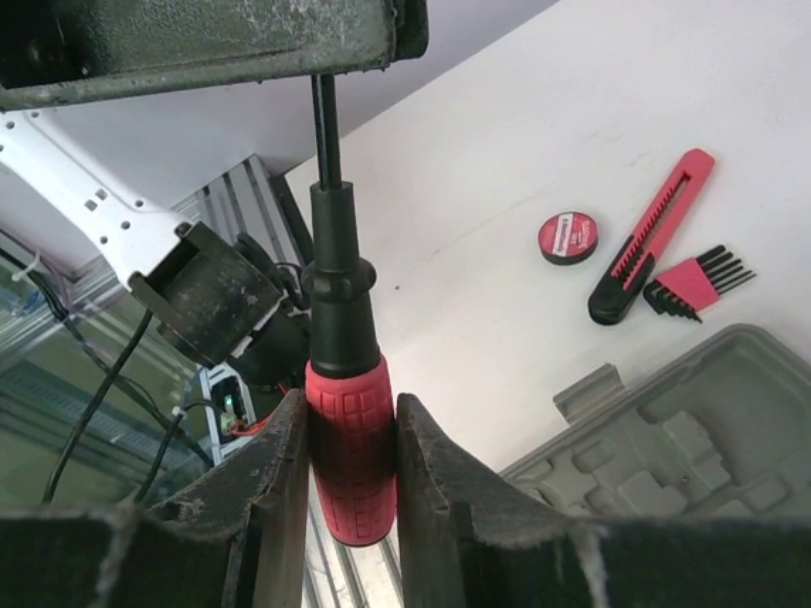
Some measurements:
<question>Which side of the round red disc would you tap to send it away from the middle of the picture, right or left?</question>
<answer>Left</answer>
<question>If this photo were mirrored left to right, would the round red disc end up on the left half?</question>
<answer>Yes</answer>
